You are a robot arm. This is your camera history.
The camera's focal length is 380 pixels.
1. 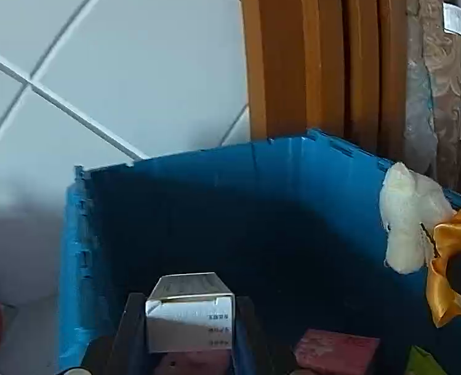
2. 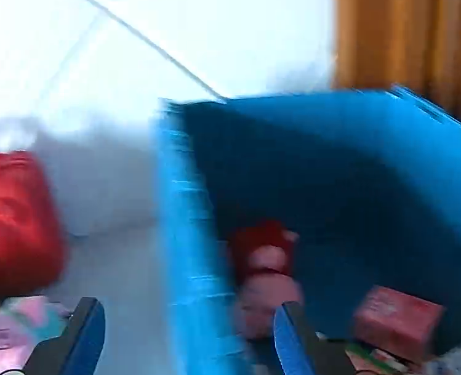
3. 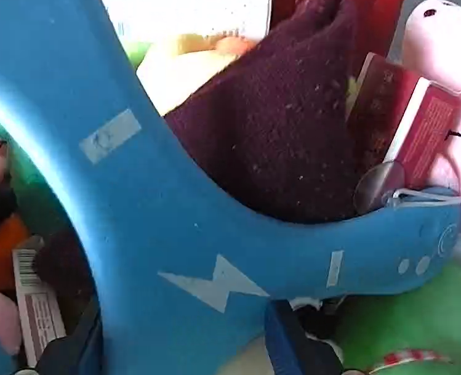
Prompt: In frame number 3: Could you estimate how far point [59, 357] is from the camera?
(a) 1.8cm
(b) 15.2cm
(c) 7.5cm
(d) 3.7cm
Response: (c)

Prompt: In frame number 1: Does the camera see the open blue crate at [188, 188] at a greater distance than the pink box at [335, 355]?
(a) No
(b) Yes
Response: (b)

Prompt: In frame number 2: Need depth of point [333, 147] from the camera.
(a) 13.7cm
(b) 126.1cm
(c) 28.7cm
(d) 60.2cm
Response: (d)

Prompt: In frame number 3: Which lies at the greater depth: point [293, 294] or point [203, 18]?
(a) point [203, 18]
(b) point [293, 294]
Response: (a)

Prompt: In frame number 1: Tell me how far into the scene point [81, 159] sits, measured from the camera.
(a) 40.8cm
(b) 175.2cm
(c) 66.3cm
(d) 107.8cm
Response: (c)

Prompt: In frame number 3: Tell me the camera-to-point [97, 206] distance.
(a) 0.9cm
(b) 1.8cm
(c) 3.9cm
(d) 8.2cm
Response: (d)

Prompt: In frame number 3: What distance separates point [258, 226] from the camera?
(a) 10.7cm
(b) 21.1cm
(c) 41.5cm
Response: (a)

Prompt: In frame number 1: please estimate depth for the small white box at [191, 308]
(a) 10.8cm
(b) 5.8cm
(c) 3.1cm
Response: (a)

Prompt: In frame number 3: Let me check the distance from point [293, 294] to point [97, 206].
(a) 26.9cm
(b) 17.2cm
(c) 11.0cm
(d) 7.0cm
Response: (d)

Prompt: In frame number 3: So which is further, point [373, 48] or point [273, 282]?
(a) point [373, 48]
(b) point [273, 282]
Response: (a)

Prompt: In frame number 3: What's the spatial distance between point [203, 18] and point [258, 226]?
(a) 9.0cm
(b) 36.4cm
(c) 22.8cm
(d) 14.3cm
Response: (d)

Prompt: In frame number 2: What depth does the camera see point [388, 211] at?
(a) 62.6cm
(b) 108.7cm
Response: (a)

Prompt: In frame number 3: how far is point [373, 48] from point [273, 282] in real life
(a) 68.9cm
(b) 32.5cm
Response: (b)

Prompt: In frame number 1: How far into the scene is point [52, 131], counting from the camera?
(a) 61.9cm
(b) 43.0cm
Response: (a)

